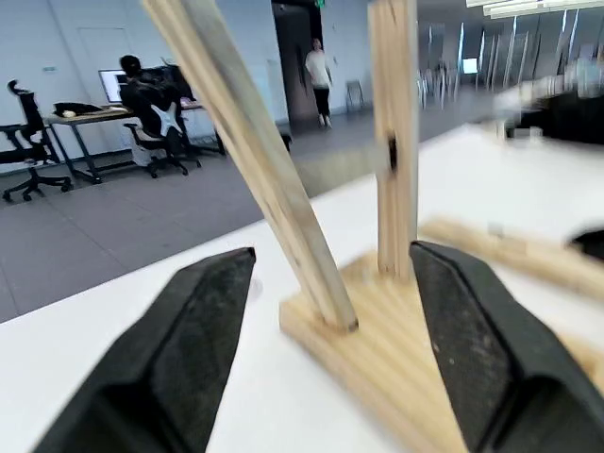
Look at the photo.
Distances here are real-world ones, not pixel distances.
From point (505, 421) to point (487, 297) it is 1 in.
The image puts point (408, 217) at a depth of 10 in.
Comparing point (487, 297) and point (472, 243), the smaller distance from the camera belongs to point (487, 297).
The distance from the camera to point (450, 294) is 3 in.
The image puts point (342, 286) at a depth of 8 in.
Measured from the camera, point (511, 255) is 12 in away.
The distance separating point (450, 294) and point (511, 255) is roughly 12 in.
